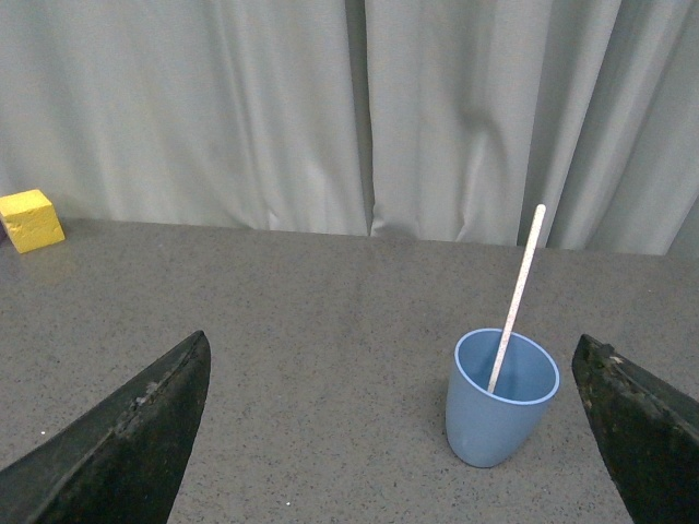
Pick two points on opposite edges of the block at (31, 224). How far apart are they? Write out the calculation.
Physical size ≈ 8.3 cm
Edge pixels: (21, 192), (39, 247)
Size in pixels = √((39 - 21)² + (247 - 192)²) = 58 px
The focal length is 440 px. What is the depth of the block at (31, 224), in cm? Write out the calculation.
Distance = focal length · physical size / size in pixels = 440 · 8.3 / 58 = 63.0 cm
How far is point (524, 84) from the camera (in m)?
0.553
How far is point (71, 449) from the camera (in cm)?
6.3
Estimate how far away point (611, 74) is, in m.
0.574
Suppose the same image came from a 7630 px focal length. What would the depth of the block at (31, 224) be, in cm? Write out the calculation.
Distance = focal length · physical size / size in pixels = 7630 · 8.3 / 58 = 1091.9 cm
